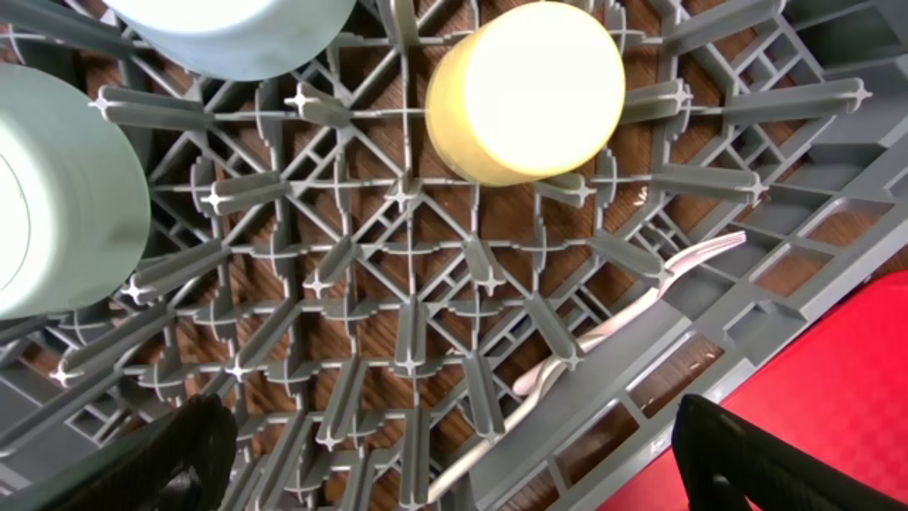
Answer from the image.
With respect to the gripper tips, the lateral displacement of the red serving tray at column 825, row 398 is 25.8 cm right.
Ignoring sideways offset, the red serving tray at column 825, row 398 is ahead of the fingertips along the tool axis by 17.0 cm.
